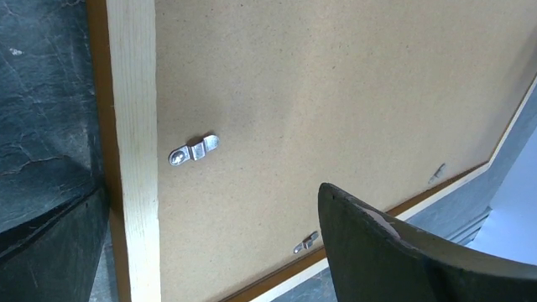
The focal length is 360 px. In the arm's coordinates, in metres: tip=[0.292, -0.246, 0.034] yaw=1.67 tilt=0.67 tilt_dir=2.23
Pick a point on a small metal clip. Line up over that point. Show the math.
Small metal clip: pixel (187, 153)
Where the gripper would land: (186, 169)
Gap right in the image ≈ 0.001 m
Gap up in the image ≈ 0.009 m
Image right, in the arm's axes = (cos(yaw), sin(yaw)) = (cos(1.67), sin(1.67)) = (-0.099, 0.995)
Image up, in the arm's axes = (-sin(yaw), cos(yaw)) = (-0.995, -0.099)
Move = gap right × image right + gap up × image up = 0.001 × (-0.099, 0.995) + 0.009 × (-0.995, -0.099) = (-0.009, 0.000) m
New position = tip + move = (0.292, -0.246) + (-0.009, 0.000) = (0.283, -0.246) m
Length of the move = √((-0.009)² + 0.000²) = 0.009 m
Lined up before the move (within 0.02 m)? 0.009 < 0.02, so yes
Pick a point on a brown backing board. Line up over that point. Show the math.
Brown backing board: pixel (340, 50)
Where the gripper would land: (186, 169)
Gap right in the image ≈ 0.092 m
Gap up in the image ≈ 0.040 m
Image right, in the arm's axes = (cos(yaw), sin(yaw)) = (cos(1.67), sin(1.67)) = (-0.099, 0.995)
Image up, in the arm's axes = (-sin(yaw), cos(yaw)) = (-0.995, -0.099)
Move = gap right × image right + gap up × image up = 0.092 × (-0.099, 0.995) + 0.040 × (-0.995, -0.099) = (-0.049, 0.088) m
New position = tip + move = (0.292, -0.246) + (-0.049, 0.088) = (0.243, -0.158) m
Length of the move = √((-0.049)² + 0.088²) = 0.101 m
Lined up before the move (within 0.02 m)? 0.101 ≥ 0.02, so no
